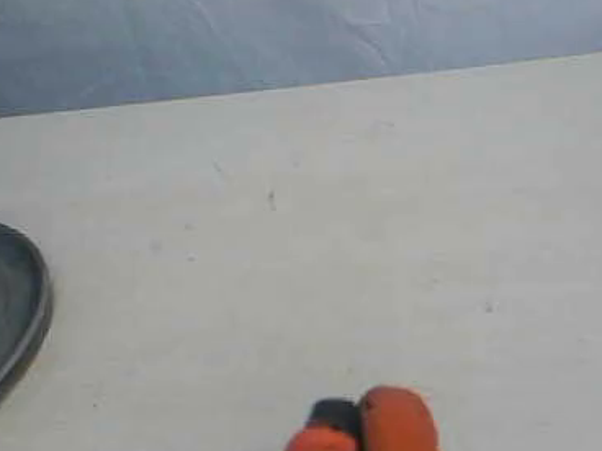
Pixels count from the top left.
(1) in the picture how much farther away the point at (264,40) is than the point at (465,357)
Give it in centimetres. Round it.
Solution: about 34 cm
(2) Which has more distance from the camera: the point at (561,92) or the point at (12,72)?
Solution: the point at (12,72)
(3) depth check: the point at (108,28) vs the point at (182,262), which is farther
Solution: the point at (108,28)
